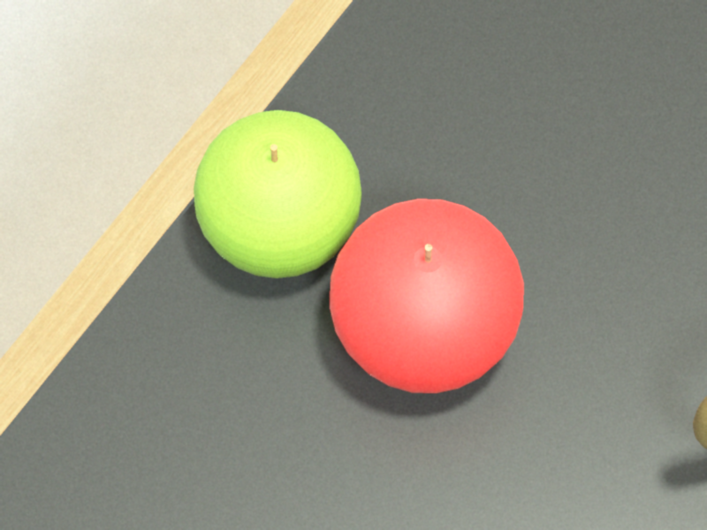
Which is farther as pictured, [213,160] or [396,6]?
[396,6]

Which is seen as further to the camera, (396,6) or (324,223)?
(396,6)

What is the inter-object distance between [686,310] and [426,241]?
11.7 cm

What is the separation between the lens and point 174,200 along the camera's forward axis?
2.109 meters

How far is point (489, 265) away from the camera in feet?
3.237

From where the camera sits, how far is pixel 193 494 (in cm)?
101.5

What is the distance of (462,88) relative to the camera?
3.548 feet

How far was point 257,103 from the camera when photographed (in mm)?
2142

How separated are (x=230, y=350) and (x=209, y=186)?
0.213 ft

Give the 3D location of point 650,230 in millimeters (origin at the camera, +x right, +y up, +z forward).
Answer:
(112, 13, 1056)

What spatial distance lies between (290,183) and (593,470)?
0.151 metres

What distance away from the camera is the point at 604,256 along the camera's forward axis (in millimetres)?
1052

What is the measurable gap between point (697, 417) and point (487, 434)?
0.095m

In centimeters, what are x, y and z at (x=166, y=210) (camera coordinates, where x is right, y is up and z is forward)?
(-14.0, 4.1, 210.6)

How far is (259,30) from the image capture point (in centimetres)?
214.7

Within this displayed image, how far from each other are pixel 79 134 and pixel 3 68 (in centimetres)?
18.2

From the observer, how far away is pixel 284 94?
3.547ft

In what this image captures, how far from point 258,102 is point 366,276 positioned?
1.166m

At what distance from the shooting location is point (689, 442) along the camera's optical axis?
3.351 ft

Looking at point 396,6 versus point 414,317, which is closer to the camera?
point 414,317

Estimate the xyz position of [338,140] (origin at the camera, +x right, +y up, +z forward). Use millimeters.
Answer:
(-5, 46, 1026)
